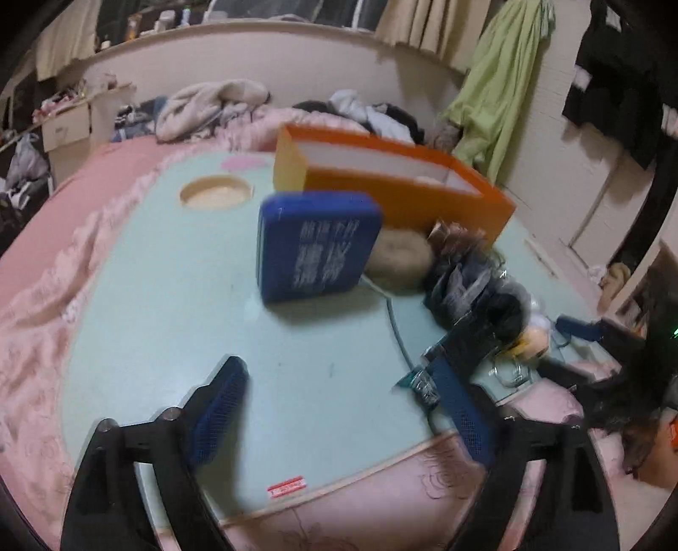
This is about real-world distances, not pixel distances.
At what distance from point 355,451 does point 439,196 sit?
0.174 m

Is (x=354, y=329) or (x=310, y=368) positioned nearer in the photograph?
(x=310, y=368)

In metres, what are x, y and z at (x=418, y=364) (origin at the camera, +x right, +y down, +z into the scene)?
(0.046, 0.045, 0.140)

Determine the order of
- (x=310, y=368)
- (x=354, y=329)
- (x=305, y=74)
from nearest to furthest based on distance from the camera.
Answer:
(x=310, y=368), (x=354, y=329), (x=305, y=74)

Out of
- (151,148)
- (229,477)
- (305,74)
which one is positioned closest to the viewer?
(229,477)

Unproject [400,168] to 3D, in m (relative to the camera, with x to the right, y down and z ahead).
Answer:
(0.074, -0.142, 0.287)

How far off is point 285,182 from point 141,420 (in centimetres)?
19.3

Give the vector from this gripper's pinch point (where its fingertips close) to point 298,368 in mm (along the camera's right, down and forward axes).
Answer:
(-20, 6, -6)

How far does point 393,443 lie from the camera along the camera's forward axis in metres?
0.105

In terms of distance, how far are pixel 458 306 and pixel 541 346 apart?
93 millimetres

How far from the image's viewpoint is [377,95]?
1.096m

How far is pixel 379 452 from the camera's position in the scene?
10.1 centimetres

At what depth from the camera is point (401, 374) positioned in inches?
5.26

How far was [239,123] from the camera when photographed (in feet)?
2.907

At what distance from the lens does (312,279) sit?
0.466 ft

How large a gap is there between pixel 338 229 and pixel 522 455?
0.381ft

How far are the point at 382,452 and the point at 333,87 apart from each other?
1.432 metres

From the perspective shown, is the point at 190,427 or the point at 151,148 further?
the point at 151,148

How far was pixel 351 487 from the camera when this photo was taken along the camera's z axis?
0.286ft

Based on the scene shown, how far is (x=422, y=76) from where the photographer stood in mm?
1037

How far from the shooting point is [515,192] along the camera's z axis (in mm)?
901

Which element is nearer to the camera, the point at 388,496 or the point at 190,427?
the point at 190,427

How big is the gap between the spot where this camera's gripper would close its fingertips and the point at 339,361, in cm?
0.5

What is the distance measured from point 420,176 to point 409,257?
18.9cm

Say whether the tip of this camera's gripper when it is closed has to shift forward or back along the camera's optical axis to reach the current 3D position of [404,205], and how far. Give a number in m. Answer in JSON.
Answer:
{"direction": "forward", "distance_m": 0.044}

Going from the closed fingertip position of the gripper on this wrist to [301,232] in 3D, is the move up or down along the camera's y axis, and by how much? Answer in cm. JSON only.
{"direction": "up", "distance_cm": 5.9}

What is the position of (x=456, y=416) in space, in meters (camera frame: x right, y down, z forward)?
(0.043, 0.049, 0.081)
